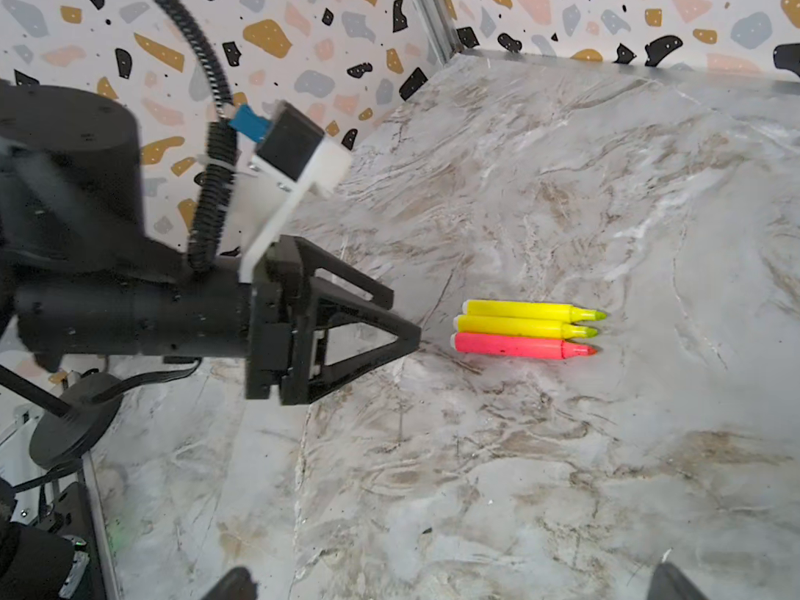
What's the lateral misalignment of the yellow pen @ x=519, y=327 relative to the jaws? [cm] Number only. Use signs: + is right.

5.8

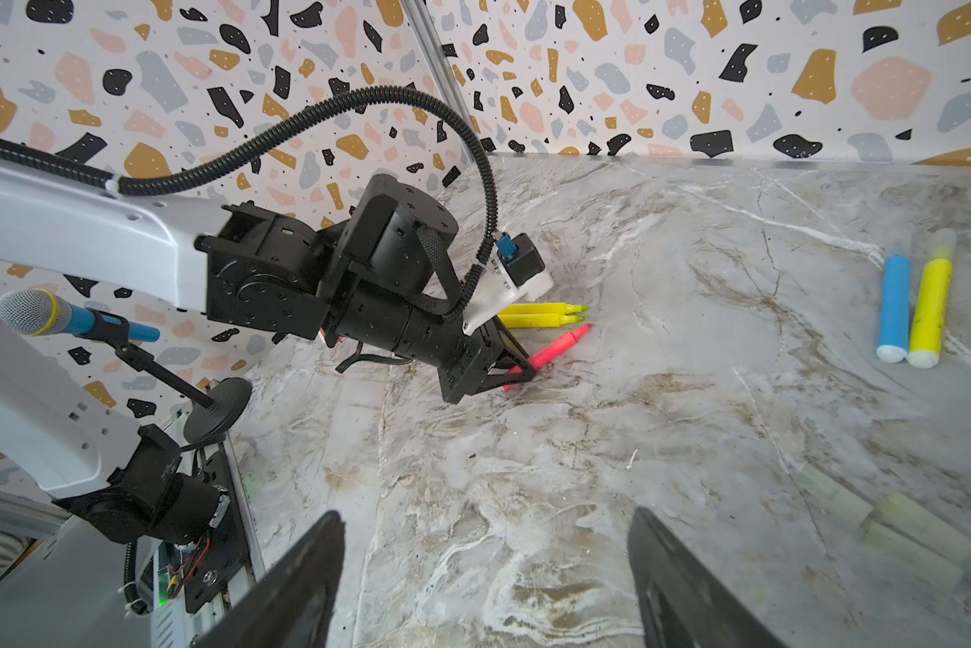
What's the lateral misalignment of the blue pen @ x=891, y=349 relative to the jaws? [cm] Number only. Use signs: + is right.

30.3

